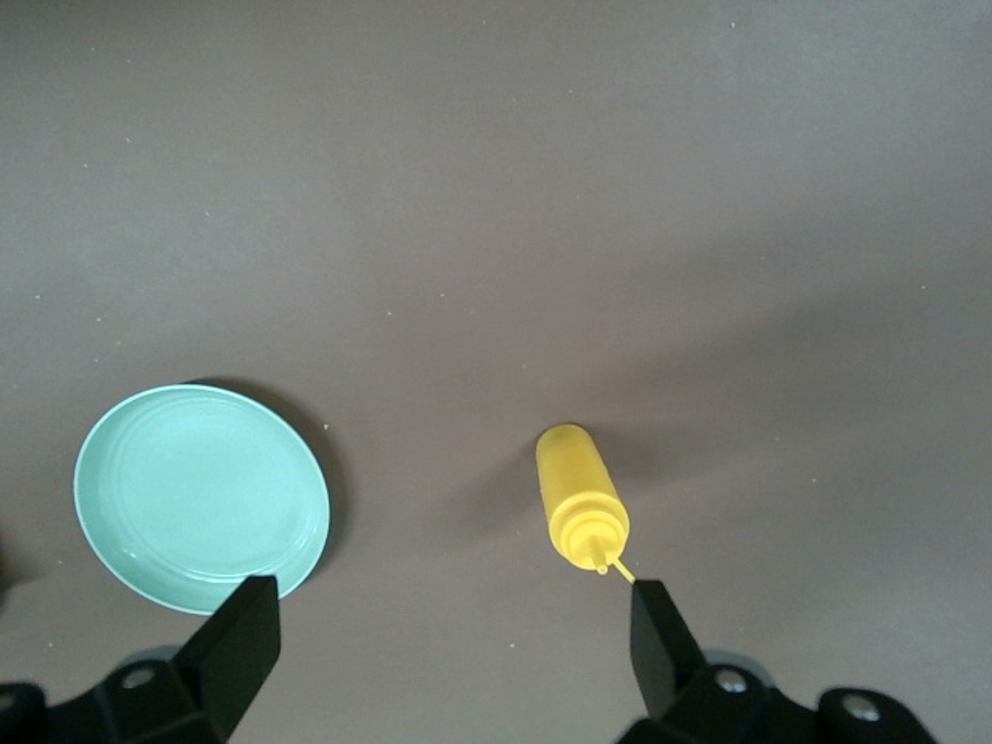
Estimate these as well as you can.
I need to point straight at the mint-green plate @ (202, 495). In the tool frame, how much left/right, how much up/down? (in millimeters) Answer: Left by 230 millimeters; down by 76 millimeters
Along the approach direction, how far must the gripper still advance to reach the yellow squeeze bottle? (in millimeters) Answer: 179 millimeters
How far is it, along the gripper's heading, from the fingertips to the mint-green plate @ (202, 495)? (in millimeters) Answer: 320 millimeters
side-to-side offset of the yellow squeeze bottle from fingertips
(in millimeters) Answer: Right by 61 millimeters
